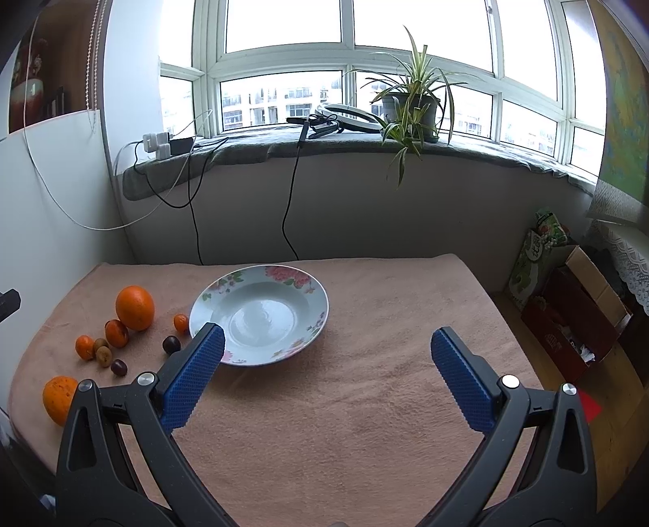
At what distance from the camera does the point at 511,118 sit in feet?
3.473

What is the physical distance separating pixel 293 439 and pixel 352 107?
98.2 cm

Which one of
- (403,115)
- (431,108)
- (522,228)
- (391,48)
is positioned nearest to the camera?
(403,115)

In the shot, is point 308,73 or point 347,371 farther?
point 308,73

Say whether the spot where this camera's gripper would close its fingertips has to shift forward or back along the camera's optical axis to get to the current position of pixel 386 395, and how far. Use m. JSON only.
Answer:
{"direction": "forward", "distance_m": 0.090}

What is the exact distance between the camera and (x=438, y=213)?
0.550 metres

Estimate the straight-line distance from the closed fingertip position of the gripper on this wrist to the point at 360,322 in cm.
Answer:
19.5

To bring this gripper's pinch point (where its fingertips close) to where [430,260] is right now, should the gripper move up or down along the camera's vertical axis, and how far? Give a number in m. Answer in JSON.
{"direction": "up", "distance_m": 0.030}

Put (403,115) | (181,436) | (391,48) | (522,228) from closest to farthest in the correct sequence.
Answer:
(181,436)
(403,115)
(522,228)
(391,48)

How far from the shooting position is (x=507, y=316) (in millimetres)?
616

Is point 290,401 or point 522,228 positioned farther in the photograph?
point 522,228

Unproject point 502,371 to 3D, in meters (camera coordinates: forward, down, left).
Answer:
(0.218, 0.137, -0.210)

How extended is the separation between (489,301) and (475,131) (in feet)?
4.283

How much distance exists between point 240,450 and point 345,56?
1.372 m

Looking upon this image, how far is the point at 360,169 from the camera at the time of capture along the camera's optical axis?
1.626 ft

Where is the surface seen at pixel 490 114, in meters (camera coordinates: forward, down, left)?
(1.073, -0.852, -0.983)

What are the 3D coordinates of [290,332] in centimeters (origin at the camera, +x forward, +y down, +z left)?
(29.3, 9.3, 4.3)

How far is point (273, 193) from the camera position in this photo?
0.511 metres

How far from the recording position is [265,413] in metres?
0.204

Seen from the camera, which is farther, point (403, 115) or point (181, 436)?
point (403, 115)

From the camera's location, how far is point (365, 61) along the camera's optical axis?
3.049ft

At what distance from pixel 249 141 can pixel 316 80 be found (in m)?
0.822

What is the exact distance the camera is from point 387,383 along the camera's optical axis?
0.231 m

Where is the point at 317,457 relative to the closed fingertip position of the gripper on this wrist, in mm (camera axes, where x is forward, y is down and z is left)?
(36, 139, 8)

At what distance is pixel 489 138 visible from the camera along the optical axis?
115.4cm

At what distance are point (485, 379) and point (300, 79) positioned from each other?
1.344 m

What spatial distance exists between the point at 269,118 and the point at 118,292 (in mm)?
1107
